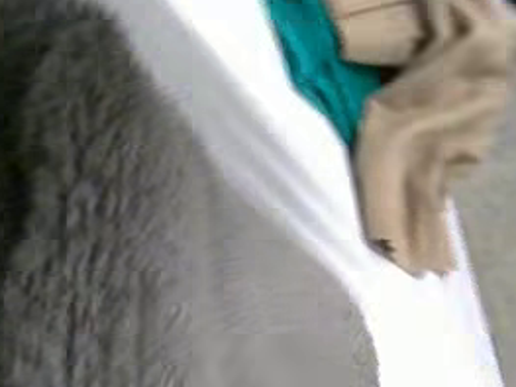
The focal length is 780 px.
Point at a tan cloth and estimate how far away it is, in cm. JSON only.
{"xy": [424, 130], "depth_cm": 49.1}
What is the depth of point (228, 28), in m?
0.405
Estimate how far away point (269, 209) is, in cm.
36.7
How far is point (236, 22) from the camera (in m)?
0.418
